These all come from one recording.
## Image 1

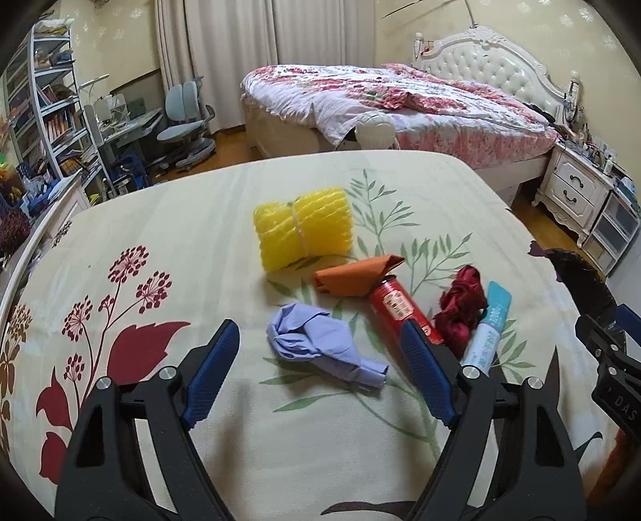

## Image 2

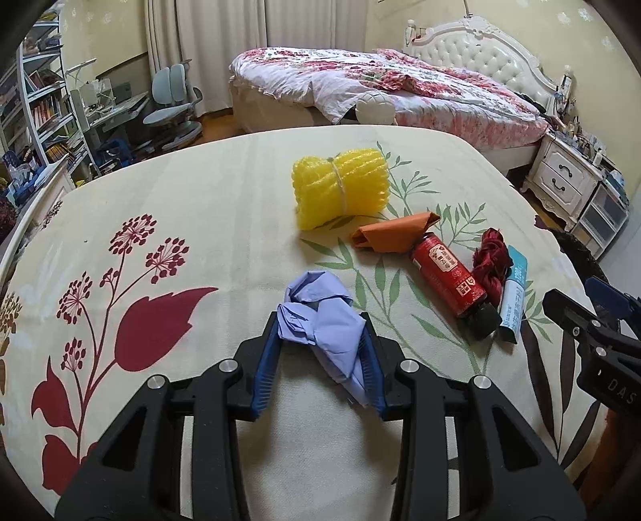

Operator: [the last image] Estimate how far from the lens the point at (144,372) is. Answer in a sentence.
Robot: It's roughly 4.1 inches from the lens.
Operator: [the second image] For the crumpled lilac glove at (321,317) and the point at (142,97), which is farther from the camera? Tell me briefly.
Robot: Probably the point at (142,97).
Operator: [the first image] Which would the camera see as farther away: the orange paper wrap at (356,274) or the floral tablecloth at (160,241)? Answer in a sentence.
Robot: The floral tablecloth is deeper.
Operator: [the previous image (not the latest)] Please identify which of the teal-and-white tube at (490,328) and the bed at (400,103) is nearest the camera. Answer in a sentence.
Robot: I'd say the teal-and-white tube.
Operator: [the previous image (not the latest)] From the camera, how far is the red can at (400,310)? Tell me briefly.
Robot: Looks like 5.1 inches.
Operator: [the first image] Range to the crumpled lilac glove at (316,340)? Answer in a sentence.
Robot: It's 4.8 inches away.
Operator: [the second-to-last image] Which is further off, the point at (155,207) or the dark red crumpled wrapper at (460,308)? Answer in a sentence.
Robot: It would be the point at (155,207).
